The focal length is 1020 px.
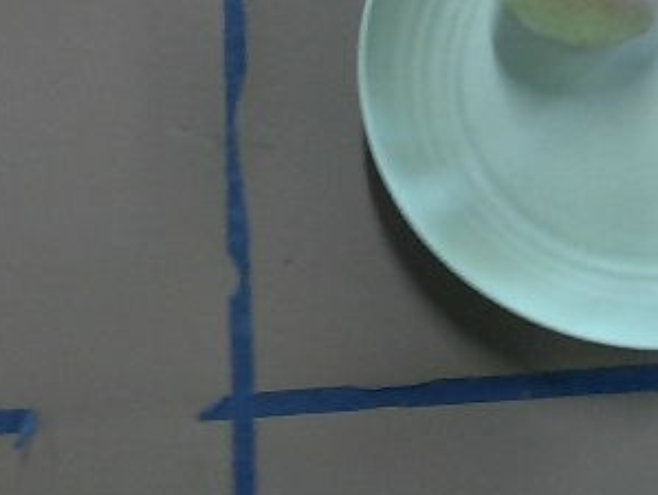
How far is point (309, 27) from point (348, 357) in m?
0.14

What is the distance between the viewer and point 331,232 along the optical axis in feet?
1.39

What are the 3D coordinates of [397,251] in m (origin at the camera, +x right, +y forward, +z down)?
(0.028, 0.416, 0.002)

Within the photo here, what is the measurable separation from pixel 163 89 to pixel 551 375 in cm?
20.5

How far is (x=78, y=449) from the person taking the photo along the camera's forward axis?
427 millimetres

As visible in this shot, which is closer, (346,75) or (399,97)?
(399,97)

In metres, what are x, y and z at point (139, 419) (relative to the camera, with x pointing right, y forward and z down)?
(-0.078, 0.424, 0.071)

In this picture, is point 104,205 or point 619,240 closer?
point 619,240

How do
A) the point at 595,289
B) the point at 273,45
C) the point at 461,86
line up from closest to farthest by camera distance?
the point at 595,289, the point at 461,86, the point at 273,45

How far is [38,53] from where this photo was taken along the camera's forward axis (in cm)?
46.1

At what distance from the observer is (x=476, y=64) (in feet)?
1.35

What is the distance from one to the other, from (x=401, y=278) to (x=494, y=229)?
4.4cm

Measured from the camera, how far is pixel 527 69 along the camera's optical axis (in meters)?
0.41

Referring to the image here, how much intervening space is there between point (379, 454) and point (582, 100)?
0.533ft

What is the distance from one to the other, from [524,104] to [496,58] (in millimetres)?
23

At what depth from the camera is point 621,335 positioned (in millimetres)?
368

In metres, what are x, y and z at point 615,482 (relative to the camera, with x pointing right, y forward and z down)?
(0.108, 0.387, 0.089)

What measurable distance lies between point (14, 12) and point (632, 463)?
33.2 cm

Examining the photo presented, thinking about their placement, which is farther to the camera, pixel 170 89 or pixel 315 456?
pixel 170 89

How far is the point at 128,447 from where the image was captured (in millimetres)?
424

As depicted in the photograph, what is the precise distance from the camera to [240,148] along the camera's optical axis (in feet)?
1.43

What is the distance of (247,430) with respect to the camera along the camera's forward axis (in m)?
0.42

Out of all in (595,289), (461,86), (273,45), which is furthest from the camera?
(273,45)
